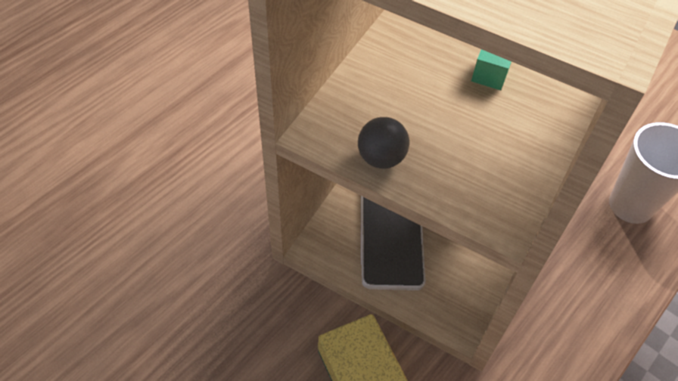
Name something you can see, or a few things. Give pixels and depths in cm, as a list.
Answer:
- cube (490, 70): 62.2 cm
- ball (384, 142): 54.8 cm
- cup (643, 181): 74.8 cm
- phone (390, 249): 76.0 cm

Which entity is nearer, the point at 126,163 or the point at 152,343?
the point at 152,343

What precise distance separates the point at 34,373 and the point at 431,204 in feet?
1.430

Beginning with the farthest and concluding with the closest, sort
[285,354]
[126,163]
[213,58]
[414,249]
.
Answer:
[213,58], [126,163], [414,249], [285,354]

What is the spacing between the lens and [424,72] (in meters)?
0.646

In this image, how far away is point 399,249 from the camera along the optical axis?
2.496ft

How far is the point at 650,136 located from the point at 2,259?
731mm

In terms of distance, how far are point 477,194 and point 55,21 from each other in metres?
0.697

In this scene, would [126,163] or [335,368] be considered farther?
[126,163]

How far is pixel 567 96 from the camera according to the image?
24.99 inches

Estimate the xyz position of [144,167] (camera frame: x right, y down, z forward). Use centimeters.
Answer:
(-23.6, -2.8, 83.9)

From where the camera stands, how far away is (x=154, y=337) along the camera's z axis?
2.355ft

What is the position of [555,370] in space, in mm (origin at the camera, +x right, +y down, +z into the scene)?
(223, 185, 713)

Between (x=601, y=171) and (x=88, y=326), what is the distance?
2.049 feet

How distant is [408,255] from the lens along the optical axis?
0.756m

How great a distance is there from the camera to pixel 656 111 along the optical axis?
3.013 ft

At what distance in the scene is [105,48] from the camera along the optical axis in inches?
37.40

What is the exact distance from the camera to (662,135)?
30.46 inches
